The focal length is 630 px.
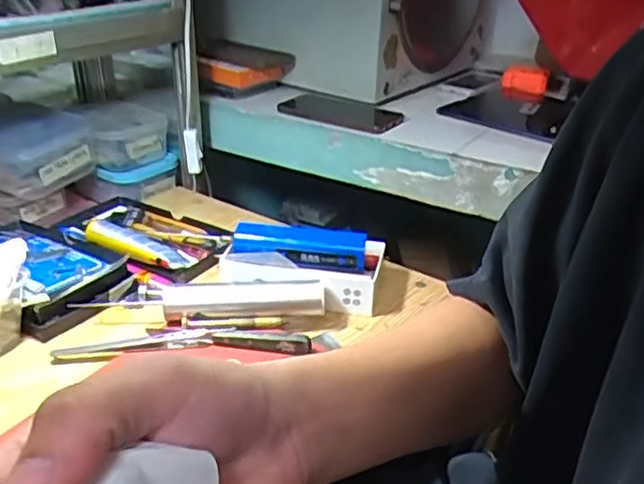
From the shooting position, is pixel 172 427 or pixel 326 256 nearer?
pixel 172 427

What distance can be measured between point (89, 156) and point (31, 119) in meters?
0.08

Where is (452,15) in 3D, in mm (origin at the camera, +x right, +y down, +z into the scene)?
(208, -360, 998)

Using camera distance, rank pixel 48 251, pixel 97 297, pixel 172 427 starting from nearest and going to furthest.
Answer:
pixel 172 427
pixel 97 297
pixel 48 251

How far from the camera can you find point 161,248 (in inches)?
25.89

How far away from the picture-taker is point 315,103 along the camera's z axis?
0.89 m

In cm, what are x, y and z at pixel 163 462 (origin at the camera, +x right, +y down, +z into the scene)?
(-5.0, 6.9, 19.7)

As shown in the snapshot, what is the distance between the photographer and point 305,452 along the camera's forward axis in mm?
258

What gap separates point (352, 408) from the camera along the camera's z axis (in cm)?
28.8

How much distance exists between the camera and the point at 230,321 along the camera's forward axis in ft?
1.84

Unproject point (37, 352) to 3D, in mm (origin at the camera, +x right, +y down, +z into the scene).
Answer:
(-247, 97, 546)

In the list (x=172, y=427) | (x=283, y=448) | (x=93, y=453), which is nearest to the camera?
(x=93, y=453)

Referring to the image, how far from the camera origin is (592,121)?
317 millimetres

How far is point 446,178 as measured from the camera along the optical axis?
2.495 feet

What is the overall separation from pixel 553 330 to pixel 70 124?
713 mm

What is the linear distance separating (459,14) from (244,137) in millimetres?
421

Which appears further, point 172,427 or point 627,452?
point 627,452

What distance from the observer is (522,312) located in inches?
14.19

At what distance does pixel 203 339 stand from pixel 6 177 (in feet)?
1.43

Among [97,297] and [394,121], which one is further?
[394,121]

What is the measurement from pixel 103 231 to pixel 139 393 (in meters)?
0.49

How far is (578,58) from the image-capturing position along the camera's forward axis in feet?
2.87

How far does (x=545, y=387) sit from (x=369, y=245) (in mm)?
306
